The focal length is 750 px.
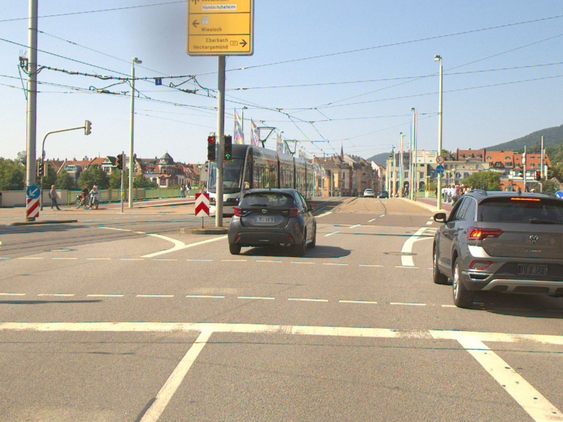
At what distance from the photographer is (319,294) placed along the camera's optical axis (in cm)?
1090

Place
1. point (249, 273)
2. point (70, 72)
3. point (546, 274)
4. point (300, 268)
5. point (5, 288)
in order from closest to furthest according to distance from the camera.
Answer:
point (546, 274), point (5, 288), point (249, 273), point (300, 268), point (70, 72)

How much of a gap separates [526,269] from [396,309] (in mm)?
1701

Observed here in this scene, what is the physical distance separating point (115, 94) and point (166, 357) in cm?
2442

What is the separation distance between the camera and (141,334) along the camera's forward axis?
25.9ft

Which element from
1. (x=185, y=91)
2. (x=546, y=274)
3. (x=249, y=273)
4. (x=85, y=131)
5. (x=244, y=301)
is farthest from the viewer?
(x=85, y=131)

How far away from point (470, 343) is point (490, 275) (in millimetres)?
1933

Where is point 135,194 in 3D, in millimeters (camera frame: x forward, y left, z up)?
(66028, 12792, 1375)

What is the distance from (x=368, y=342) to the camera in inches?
298

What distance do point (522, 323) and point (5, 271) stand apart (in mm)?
9211

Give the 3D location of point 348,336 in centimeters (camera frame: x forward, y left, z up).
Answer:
(774, -69, -124)

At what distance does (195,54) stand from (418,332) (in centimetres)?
1939

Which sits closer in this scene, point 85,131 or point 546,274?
point 546,274

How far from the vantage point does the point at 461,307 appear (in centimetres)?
1001

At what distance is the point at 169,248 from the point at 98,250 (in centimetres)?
174

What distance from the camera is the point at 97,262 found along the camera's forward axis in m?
15.2

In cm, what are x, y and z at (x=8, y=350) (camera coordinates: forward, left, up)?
(720, 256, -125)

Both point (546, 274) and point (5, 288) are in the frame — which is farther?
point (5, 288)

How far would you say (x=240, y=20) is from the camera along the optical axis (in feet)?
84.4

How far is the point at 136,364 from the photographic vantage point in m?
6.62

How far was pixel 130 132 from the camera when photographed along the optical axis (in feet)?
186

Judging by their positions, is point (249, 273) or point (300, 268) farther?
point (300, 268)

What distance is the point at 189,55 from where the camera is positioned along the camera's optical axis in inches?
1021
